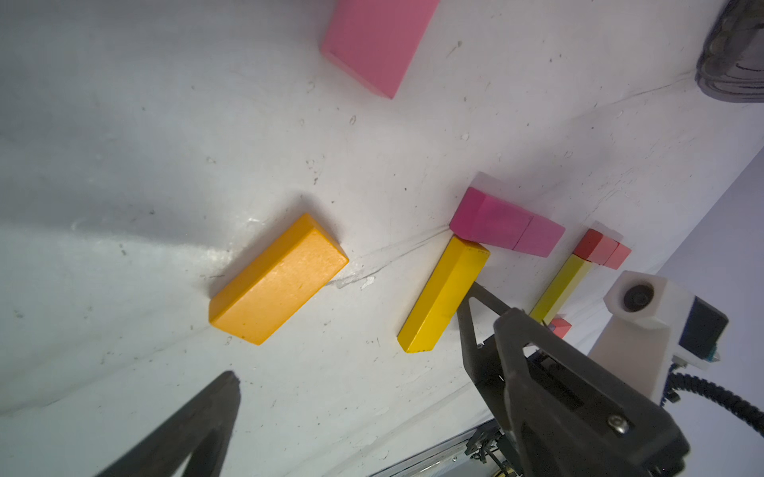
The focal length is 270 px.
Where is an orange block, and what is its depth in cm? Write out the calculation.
Position in the image: (279, 278)
Opposite edges: (225, 332), (329, 235)
Span in the image = √((329 − 225)² + (332 − 235)²) = 142 px
Actual span ≈ 6.2 cm
Distance from the camera = focal length × actual span ÷ span in the image = 270 × 6.2 ÷ 142 = 11.8 cm
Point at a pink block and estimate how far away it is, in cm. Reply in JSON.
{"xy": [378, 41], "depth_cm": 9.3}
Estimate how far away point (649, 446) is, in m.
0.12
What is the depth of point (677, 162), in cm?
31.0
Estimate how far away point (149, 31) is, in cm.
7.7
